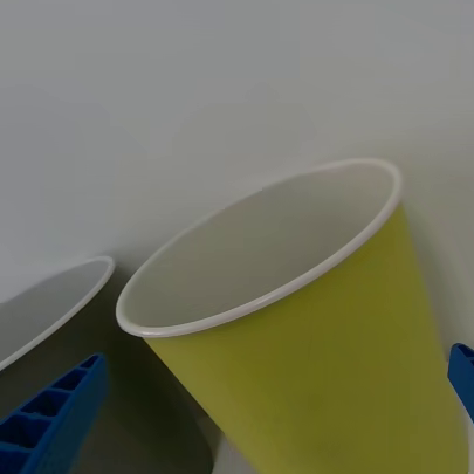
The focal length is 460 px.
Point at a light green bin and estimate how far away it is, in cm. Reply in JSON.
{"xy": [341, 416], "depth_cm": 26.0}
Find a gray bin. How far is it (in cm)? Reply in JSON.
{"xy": [152, 462], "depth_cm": 38.0}
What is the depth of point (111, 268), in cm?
40.0
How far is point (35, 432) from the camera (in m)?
0.113
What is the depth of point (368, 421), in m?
0.267
